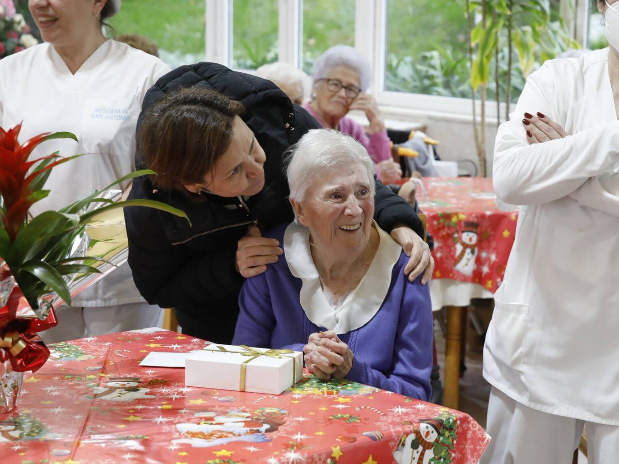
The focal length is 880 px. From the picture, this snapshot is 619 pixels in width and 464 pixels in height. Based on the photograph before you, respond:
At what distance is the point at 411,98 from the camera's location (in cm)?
588

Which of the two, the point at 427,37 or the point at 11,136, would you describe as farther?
the point at 427,37

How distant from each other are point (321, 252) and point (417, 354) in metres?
0.32

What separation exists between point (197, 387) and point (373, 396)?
0.32m

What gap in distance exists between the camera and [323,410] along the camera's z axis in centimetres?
150

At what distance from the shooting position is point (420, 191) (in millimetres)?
3681

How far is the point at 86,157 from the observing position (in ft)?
8.22

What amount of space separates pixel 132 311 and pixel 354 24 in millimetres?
4132

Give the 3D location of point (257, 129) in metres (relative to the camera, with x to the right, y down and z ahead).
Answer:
(-0.12, -0.24, 2.07)

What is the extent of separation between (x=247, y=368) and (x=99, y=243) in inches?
14.4

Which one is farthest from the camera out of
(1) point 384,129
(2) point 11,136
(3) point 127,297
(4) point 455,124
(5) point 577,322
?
(4) point 455,124

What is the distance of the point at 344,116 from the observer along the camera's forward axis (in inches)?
171

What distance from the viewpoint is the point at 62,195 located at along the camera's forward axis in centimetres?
252

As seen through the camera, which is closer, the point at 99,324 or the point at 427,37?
the point at 99,324

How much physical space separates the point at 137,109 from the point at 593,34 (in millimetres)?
3266

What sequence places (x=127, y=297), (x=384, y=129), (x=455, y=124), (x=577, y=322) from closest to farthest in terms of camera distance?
(x=577, y=322)
(x=127, y=297)
(x=384, y=129)
(x=455, y=124)

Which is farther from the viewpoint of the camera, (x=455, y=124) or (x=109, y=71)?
(x=455, y=124)

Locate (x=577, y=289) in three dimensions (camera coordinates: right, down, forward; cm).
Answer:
(56, 12, 184)

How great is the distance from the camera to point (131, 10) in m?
7.28

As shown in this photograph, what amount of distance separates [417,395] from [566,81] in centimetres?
77

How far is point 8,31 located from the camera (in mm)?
5877

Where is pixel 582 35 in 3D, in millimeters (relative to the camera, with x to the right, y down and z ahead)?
(1539, -1106, 4881)

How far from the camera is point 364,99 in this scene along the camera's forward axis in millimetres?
4168
